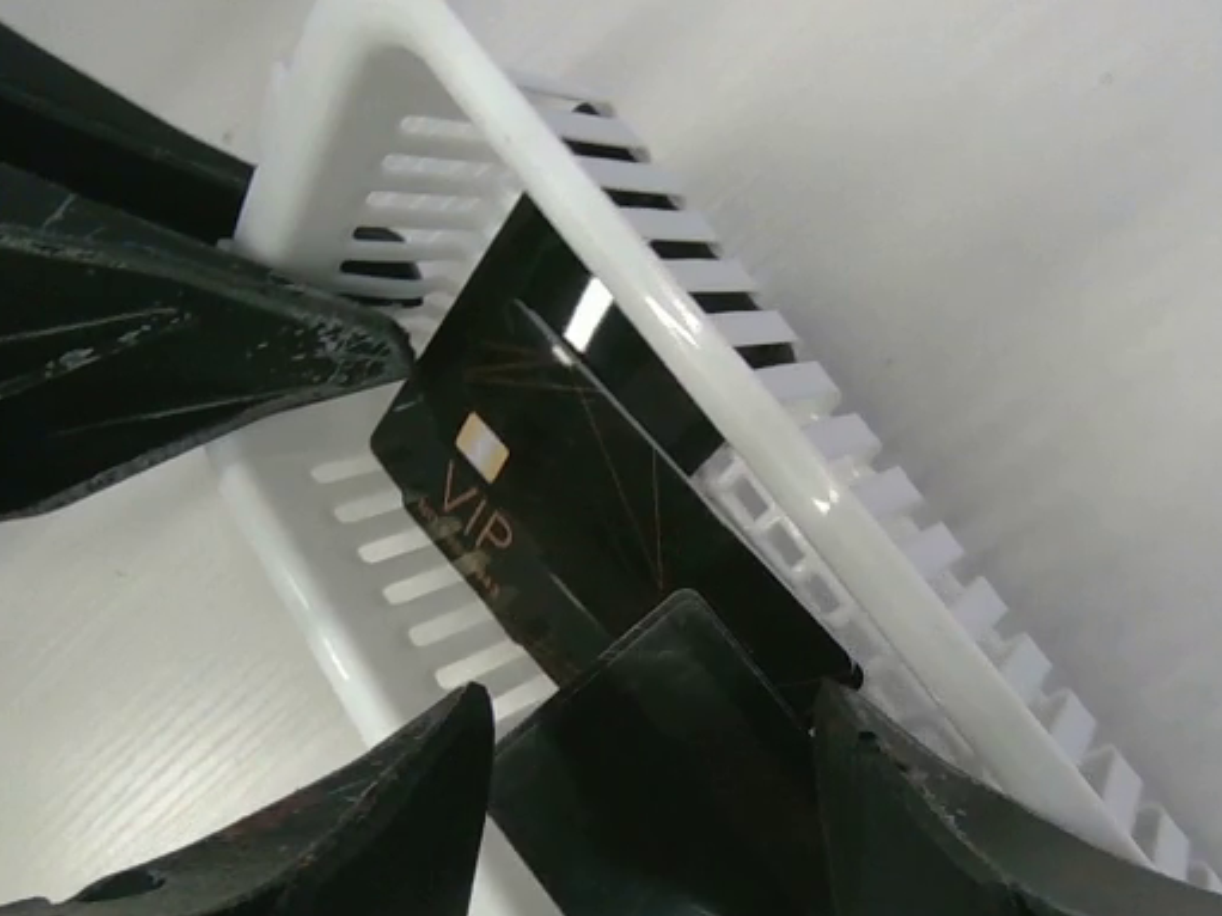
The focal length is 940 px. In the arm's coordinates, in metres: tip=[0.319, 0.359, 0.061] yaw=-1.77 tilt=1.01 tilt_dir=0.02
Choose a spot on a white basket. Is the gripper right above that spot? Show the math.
White basket: pixel (398, 130)
Where the gripper would land: (662, 708)
Error right in the picture ≈ -0.029 m
Error up in the picture ≈ 0.084 m
Picture right, in the arm's axes = (cos(yaw), sin(yaw)) = (cos(-1.77), sin(-1.77)) = (-0.198, -0.980)
Picture up, in the arm's axes = (-sin(yaw), cos(yaw)) = (0.980, -0.198)
Move = error right × picture right + error up × picture up = -0.029 × (-0.198, -0.980) + 0.084 × (0.980, -0.198) = (0.088, 0.012) m
Goal = tip + move = (0.319, 0.359) + (0.088, 0.012) = (0.407, 0.371) m
Length of the move = √(0.088² + 0.012²) = 0.089 m
Lined up (within 0.02 m)? 0.089 ≥ 0.02, so no
